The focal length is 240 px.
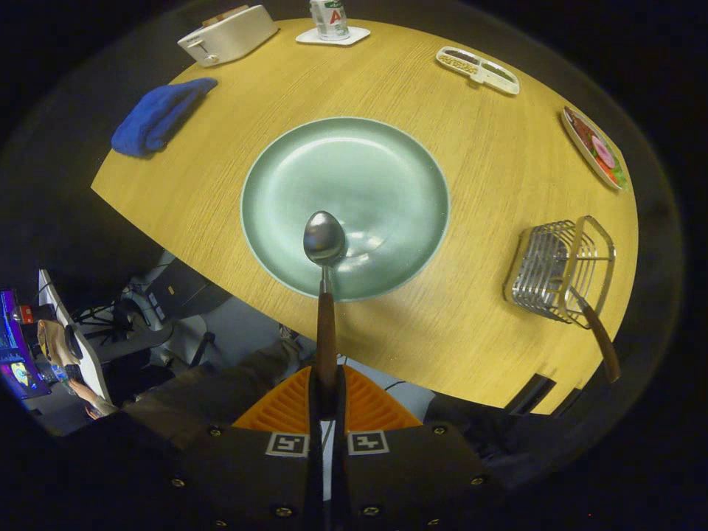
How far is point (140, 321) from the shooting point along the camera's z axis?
1.001 m

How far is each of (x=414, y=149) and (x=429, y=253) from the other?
127mm

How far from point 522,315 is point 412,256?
16.7cm

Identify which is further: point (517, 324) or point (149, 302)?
point (149, 302)

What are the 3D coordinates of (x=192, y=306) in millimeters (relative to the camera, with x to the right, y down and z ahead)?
(-632, 183, 790)

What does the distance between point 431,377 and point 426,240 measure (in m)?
0.175

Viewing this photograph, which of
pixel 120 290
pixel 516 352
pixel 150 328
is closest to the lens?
pixel 516 352

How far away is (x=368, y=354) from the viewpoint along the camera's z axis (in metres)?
0.246

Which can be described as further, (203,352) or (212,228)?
(203,352)

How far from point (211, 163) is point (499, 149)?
1.280ft

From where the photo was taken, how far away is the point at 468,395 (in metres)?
0.236

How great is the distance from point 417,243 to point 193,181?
308 millimetres

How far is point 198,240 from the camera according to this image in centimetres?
26.4

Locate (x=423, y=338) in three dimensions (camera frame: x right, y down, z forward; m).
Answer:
(0.077, 0.088, 0.242)

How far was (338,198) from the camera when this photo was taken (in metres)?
0.246

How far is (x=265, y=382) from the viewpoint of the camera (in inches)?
22.12

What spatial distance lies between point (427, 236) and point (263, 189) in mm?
182

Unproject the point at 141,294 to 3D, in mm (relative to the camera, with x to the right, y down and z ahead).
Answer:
(-1306, 196, 1066)

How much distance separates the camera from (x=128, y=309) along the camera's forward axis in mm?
989

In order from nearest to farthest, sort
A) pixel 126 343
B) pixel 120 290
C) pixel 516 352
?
pixel 516 352
pixel 126 343
pixel 120 290

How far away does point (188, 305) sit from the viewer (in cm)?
74.8

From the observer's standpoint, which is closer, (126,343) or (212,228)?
(212,228)

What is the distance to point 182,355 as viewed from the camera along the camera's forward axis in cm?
113.1
